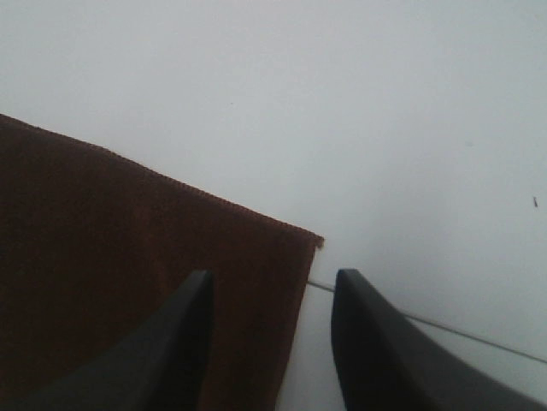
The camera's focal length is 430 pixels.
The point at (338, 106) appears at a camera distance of 27.1 centimetres.
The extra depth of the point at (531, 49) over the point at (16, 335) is 13.6 centimetres.
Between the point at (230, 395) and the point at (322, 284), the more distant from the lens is the point at (322, 284).
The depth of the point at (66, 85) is 25.1 centimetres.
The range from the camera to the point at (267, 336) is 20.0 centimetres.
